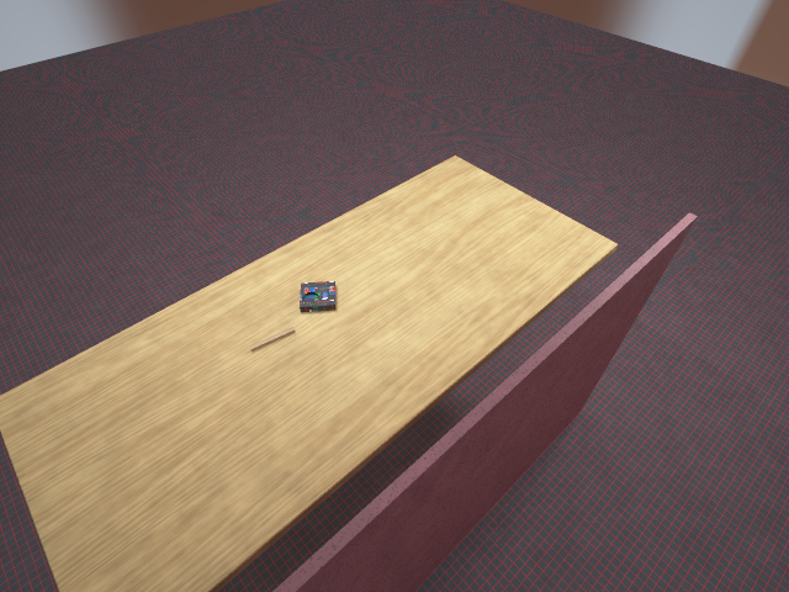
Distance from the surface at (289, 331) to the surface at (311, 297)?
11.1 cm
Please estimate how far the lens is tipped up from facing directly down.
42 deg
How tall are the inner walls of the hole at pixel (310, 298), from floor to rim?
0.9 cm
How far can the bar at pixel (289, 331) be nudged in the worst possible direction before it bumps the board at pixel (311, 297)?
5.3 cm
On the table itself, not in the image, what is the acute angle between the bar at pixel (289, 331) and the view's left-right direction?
32 deg
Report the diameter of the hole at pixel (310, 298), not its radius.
4.0 cm
